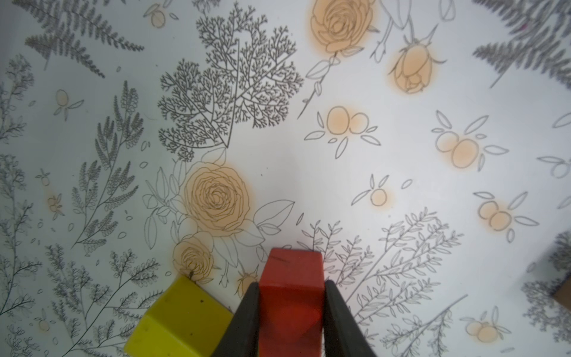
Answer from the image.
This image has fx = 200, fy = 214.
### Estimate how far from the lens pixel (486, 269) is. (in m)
0.103 m.

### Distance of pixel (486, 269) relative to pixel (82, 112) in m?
0.235 m.

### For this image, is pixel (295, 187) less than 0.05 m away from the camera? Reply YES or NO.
NO.

